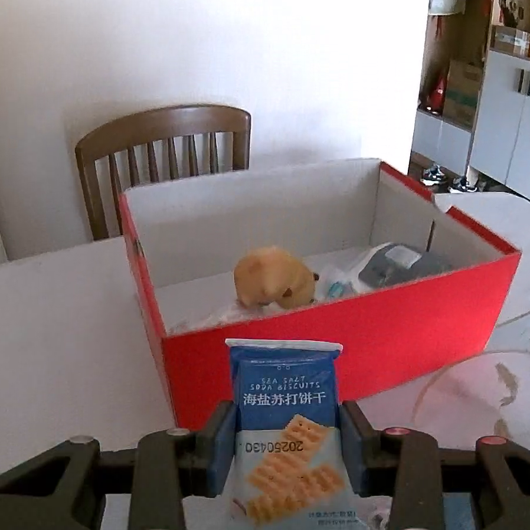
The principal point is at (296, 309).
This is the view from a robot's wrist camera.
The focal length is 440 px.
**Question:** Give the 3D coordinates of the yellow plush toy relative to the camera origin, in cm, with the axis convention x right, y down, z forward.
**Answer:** (-1.3, -2.3, 33.0)

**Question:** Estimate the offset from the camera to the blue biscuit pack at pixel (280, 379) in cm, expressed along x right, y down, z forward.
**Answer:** (-0.2, 2.5, 15.1)

